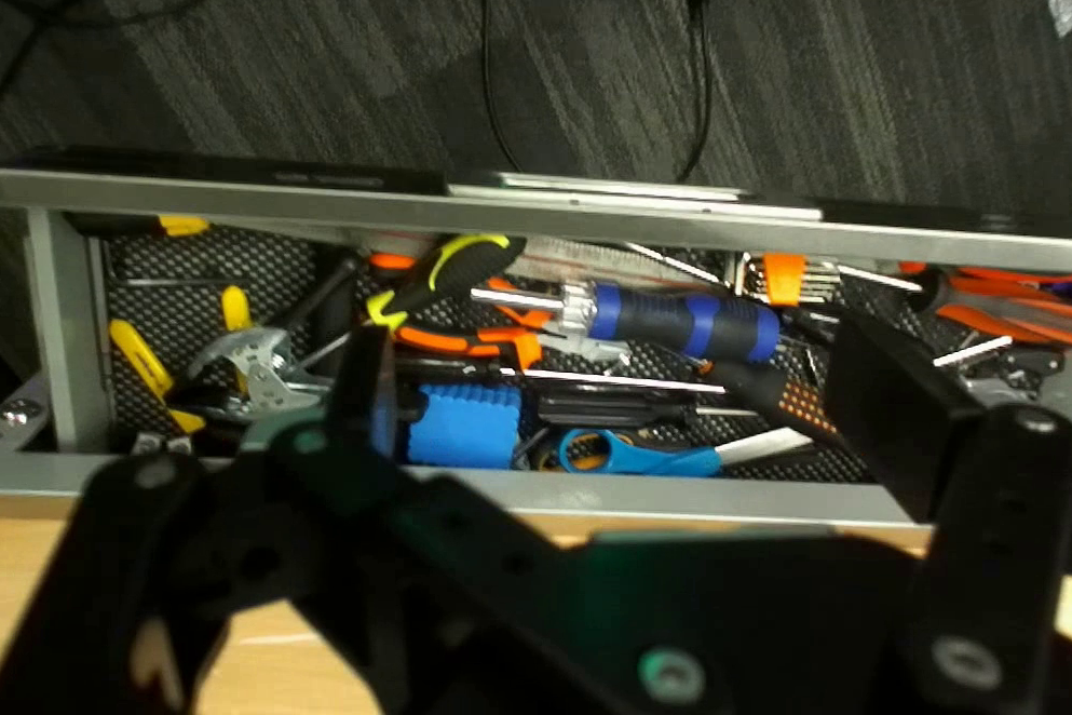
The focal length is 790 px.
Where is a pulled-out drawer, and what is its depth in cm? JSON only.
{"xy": [217, 200], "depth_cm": 44.2}
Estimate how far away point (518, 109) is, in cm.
148.6
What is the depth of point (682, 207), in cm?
46.8
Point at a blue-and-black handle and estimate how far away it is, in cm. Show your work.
Position in the image: (681, 324)
Endpoints: (490, 303), (779, 334)
Span in the image = √((779 − 490)² + (334 − 303)²) = 291 px
Actual span ≈ 18.3 cm
Depth = focal length × actual span ÷ span in the image = 790 × 18.3 ÷ 291 = 49.7 cm
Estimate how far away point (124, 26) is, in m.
1.428
